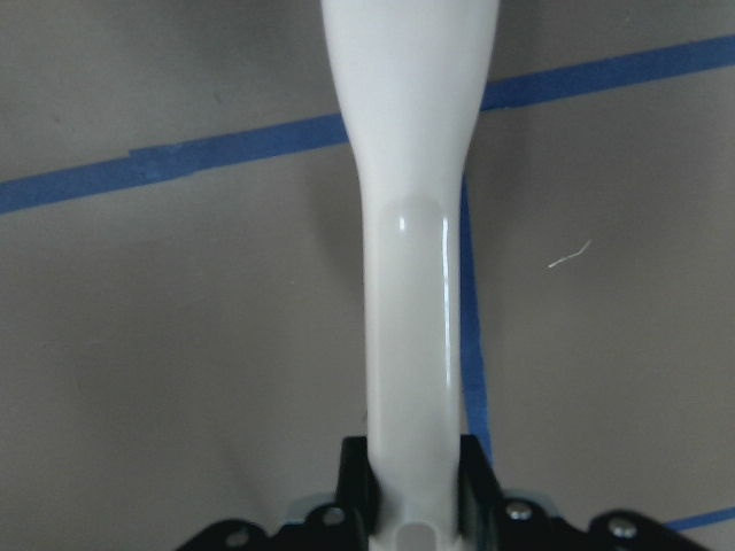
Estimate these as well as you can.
Find the depth of the spot at column 118, row 137. Answer in centimetres. Use a full sentence.
=> Relative to the camera, the spot at column 118, row 137 sits at a depth of 16.8 cm.
Let me check the distance from the spot at column 369, row 137 to the spot at column 639, row 132. Answer in centimetres. Use a full sentence.
=> From the spot at column 369, row 137 to the spot at column 639, row 132 it is 11.7 cm.
Please report the distance between the lens and the spot at column 248, row 264. Answer in centimetres. Use a full sentence.
=> The depth of the spot at column 248, row 264 is 19.3 cm.
Find the depth of the spot at column 639, row 132. Answer in centimetres. Use a full sentence.
=> The photo places the spot at column 639, row 132 at a depth of 18.7 cm.
what is distance of the spot at column 5, row 323 to the camera
Answer in centimetres. Use a full sentence.
=> The camera is separated from the spot at column 5, row 323 by 19.2 cm.
Tell me if the spot at column 542, row 82 is nearer to the camera than 40 cm. (yes/no)
=> Yes
Distance of the spot at column 248, row 264 relative to the spot at column 118, row 137? Answer in centimetres. Use a full sentence.
=> The vector from the spot at column 118, row 137 to the spot at column 248, row 264 has a length of 5.9 cm.
Kindly provide the distance between the spot at column 419, row 212 and the spot at column 542, row 82. Answer in centimetres. Use a full sentence.
=> The 3D distance between the spot at column 419, row 212 and the spot at column 542, row 82 comes to 8.6 cm.
